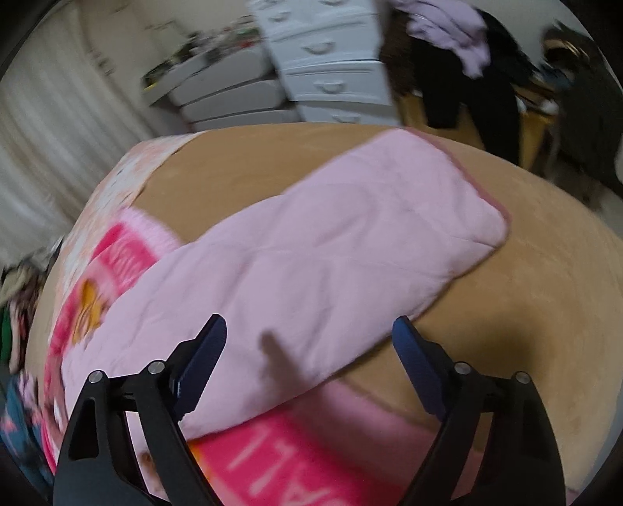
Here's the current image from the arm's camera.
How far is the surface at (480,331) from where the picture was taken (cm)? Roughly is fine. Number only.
11
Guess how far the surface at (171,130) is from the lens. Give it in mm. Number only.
1948
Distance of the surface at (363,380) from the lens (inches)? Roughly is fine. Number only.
5
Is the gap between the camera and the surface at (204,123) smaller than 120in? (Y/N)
Y
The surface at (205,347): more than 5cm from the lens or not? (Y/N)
Y
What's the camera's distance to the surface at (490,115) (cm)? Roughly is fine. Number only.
43
